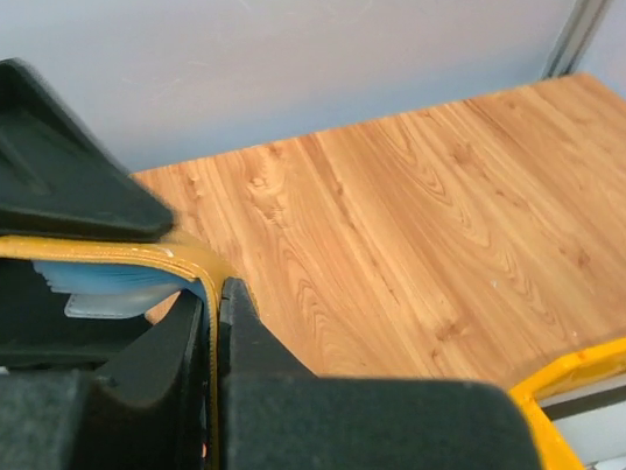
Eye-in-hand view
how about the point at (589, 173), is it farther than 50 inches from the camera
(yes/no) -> No.
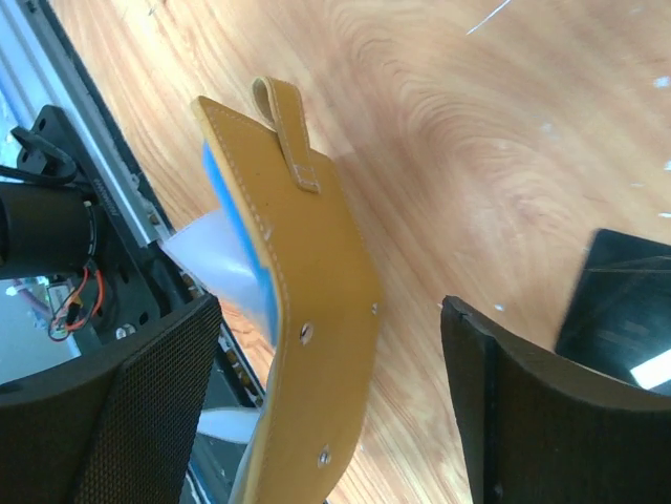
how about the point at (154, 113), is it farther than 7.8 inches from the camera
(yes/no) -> Yes.
